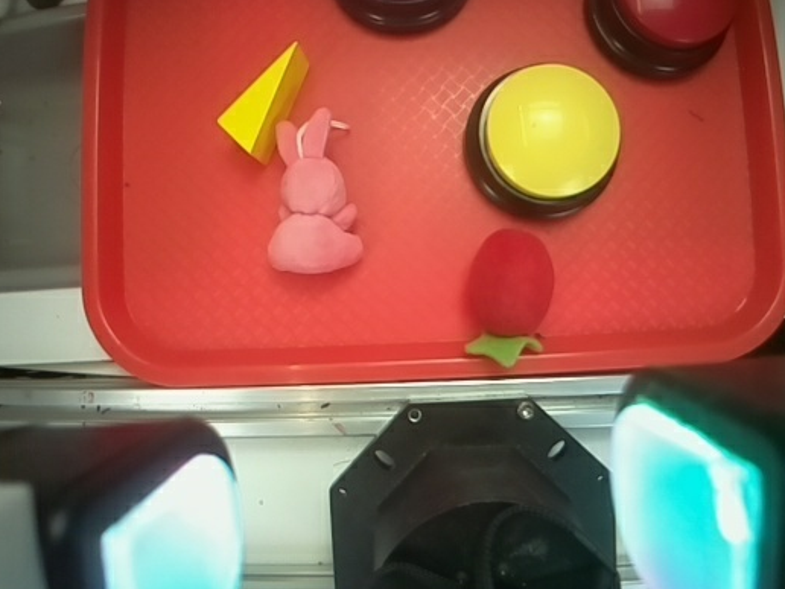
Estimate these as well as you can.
spatial distance the pink plush bunny near [314, 206] to the red tray near [168, 308]: 4.3 inches
the red plush strawberry near [510, 286] actual length: 2.6 inches
distance from the red plush strawberry near [510, 286] to the yellow button near [546, 136]: 3.2 inches
